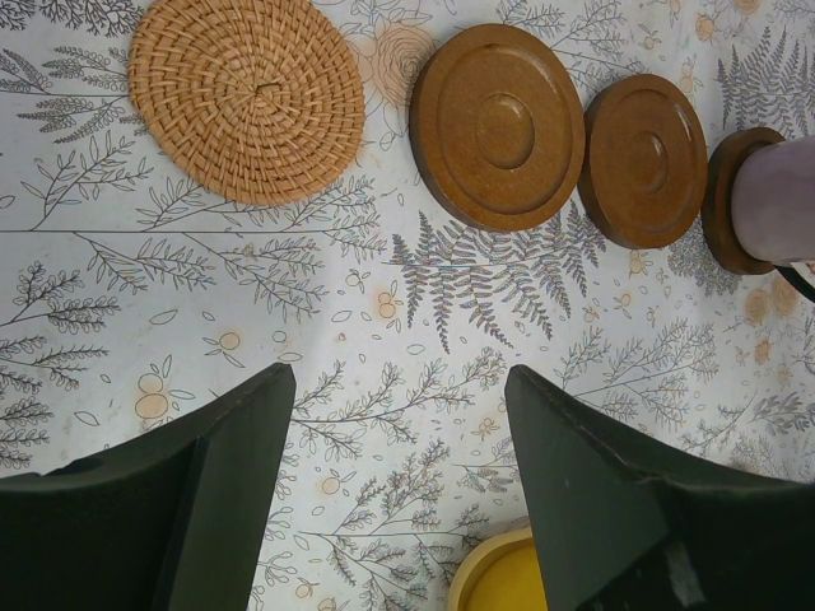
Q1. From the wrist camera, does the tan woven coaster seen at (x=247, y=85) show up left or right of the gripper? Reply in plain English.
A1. To line up with the tan woven coaster seen at (x=247, y=85), the gripper must shift left.

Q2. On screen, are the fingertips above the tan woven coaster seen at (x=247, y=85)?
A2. No.

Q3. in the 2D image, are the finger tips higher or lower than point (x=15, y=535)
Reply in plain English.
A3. The finger tips are higher in the 2D image.

